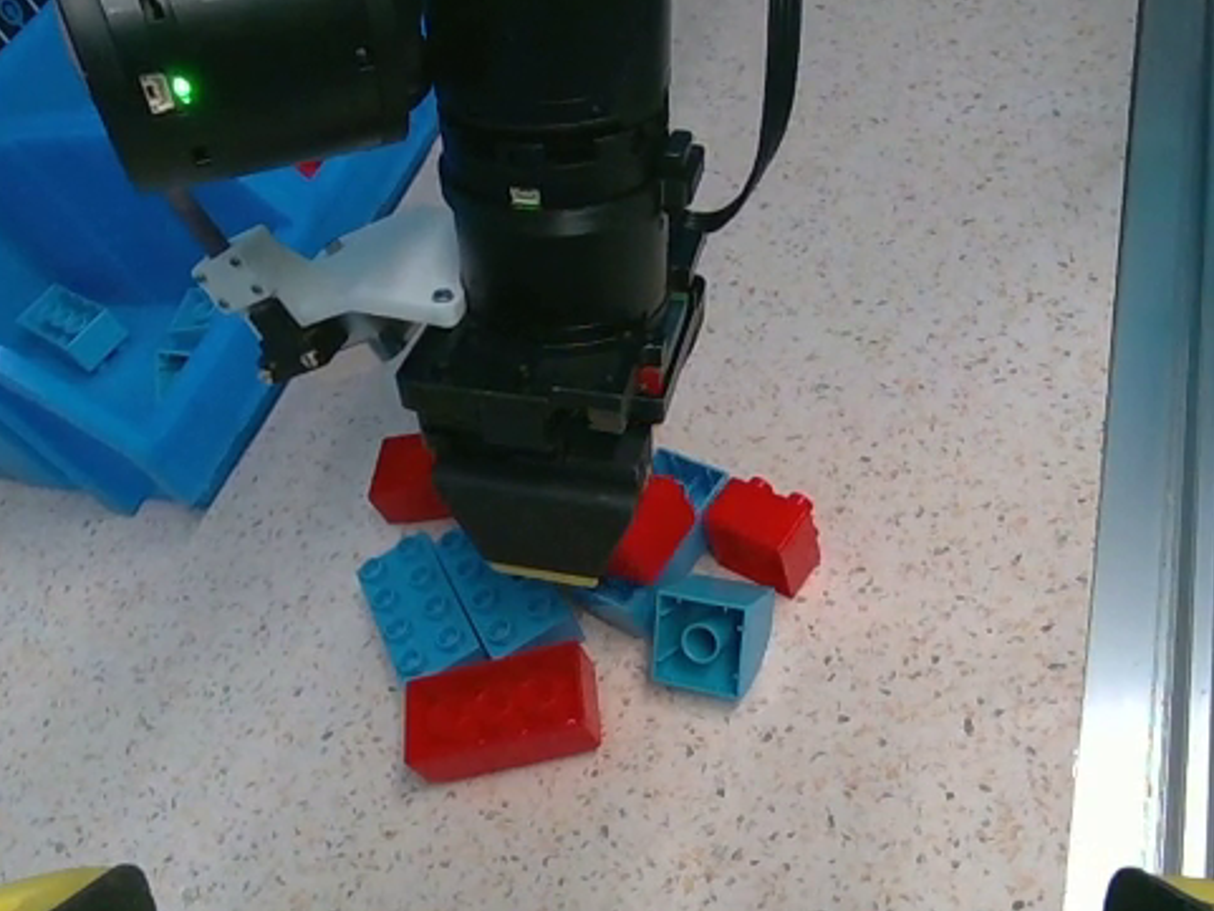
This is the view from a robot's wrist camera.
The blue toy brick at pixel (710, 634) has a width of 3.7 cm.
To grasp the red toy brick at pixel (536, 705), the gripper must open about 3.6 cm.
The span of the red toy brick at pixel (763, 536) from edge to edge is 4.1 cm.
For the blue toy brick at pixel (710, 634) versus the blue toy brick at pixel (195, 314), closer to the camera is the blue toy brick at pixel (710, 634).
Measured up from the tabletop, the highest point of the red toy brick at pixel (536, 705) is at 2.3 cm.
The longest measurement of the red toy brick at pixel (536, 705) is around 6.6 cm.
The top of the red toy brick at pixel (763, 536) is 3.1 cm above the tabletop.
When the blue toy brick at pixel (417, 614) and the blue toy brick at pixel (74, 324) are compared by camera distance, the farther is the blue toy brick at pixel (74, 324).
